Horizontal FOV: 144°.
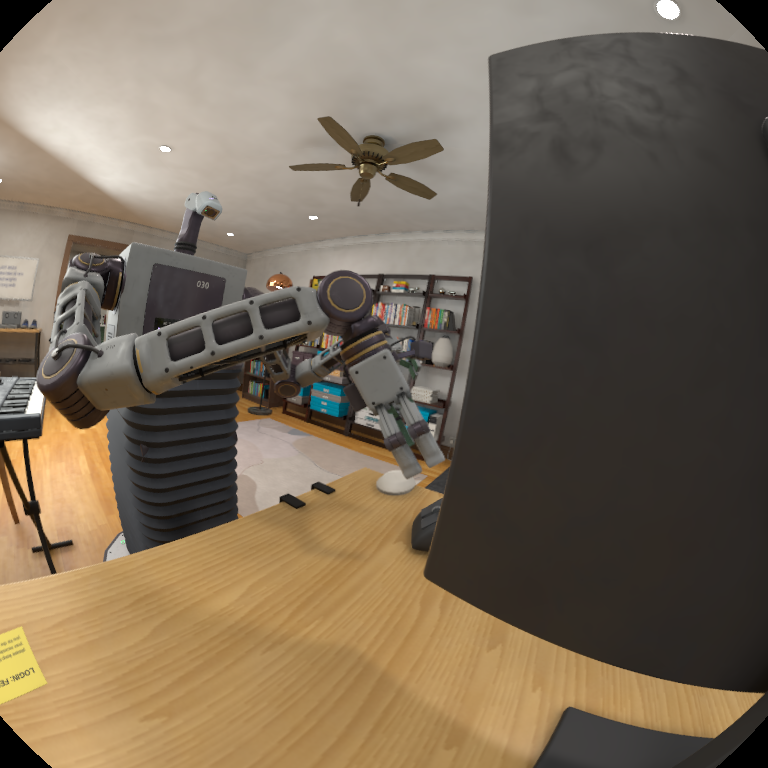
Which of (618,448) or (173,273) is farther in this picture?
(173,273)

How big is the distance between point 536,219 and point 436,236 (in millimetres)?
3385

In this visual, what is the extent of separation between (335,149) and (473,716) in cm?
256.3

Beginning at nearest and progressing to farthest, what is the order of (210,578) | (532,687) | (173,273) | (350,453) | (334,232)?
(532,687) < (210,578) < (173,273) < (350,453) < (334,232)

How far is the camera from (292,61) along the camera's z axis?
2.811 feet

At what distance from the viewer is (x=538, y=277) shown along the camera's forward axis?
5.51 inches

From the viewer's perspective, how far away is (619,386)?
0.11m

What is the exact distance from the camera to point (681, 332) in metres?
0.09

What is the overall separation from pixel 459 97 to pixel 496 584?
1.89 metres

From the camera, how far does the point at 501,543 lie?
149 millimetres

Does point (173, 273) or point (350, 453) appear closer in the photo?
point (173, 273)

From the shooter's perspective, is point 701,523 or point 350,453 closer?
point 701,523

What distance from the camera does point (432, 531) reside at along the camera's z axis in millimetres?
398

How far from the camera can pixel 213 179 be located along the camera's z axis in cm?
209.4

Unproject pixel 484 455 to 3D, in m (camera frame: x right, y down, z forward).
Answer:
(0.056, 0.040, 0.161)

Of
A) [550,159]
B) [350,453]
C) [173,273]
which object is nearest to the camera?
[550,159]

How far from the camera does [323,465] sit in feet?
8.14

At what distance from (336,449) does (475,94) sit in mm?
3011

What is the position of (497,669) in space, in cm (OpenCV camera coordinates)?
(11.3, 28.4, 19.4)

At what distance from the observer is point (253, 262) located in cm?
477.2

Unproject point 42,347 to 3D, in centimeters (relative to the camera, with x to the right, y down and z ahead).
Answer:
(-441.5, -47.2, 213.6)

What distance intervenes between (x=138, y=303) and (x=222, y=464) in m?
0.43

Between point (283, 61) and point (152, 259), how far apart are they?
4.508ft
